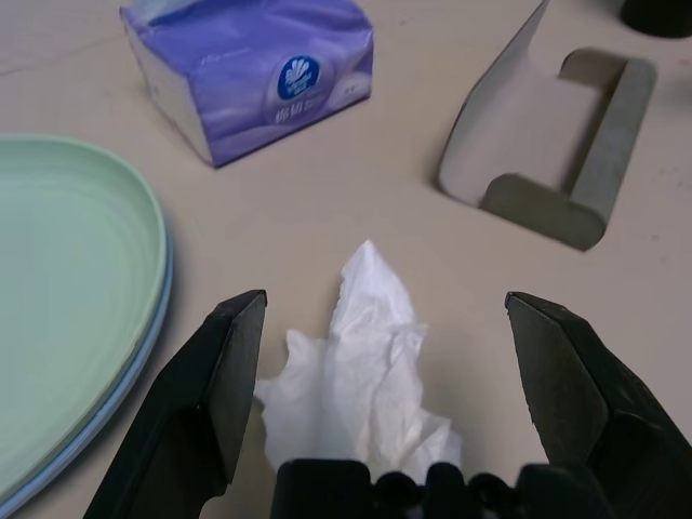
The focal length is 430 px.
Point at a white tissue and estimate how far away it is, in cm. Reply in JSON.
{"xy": [344, 399], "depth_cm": 13.4}
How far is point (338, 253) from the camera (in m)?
0.207
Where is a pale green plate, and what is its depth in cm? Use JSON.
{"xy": [82, 233], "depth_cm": 20.5}
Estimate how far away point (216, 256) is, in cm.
20.6
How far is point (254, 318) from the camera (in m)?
0.109
